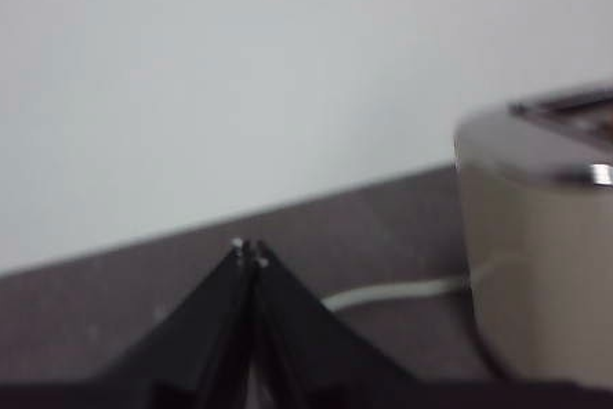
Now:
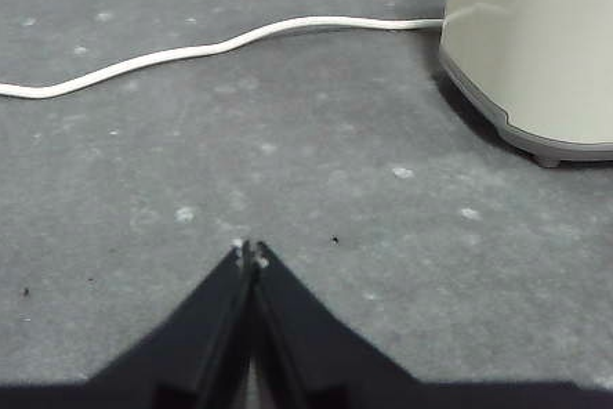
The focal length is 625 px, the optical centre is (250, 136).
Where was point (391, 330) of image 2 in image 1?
out of view
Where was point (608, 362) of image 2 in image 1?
out of view
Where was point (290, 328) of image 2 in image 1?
on the gripper
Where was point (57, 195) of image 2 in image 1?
out of view
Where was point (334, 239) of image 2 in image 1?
out of view
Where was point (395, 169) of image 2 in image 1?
out of view
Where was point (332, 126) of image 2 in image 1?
out of view
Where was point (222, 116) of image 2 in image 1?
out of view
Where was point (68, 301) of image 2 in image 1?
out of view
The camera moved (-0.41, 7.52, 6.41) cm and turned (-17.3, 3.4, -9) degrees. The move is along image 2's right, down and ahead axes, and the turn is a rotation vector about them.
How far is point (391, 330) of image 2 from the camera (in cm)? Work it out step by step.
Same point in image 1: out of view, so can't triangulate
Depth ≈ 26.3 cm
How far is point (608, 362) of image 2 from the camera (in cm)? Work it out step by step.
Same point in image 1: out of view, so can't triangulate
Depth ≈ 24.7 cm
